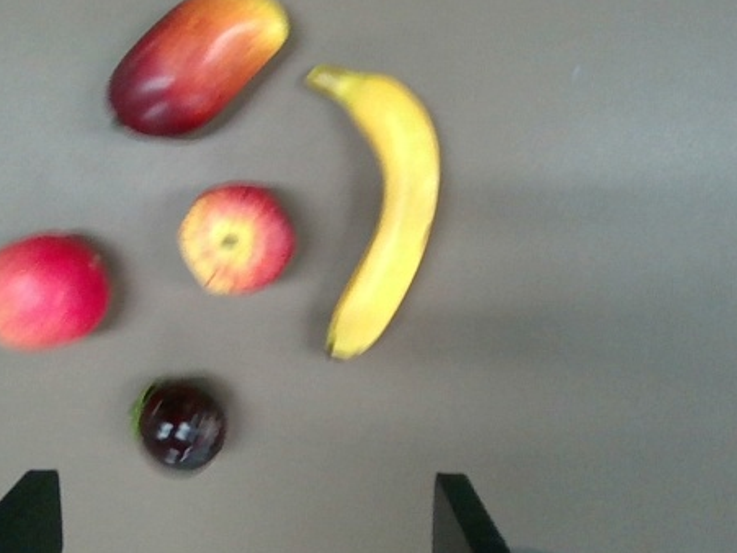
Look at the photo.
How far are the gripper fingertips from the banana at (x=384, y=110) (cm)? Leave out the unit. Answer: 28.6
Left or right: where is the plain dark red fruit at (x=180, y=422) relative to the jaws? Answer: left
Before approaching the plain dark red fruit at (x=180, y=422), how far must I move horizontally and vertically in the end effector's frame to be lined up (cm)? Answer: left 5.8, down 6.0
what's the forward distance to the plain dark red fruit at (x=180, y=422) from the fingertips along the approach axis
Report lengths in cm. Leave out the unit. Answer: 23.9
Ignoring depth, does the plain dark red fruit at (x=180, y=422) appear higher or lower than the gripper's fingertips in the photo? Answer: higher
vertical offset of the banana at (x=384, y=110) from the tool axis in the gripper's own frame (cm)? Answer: up 13.8
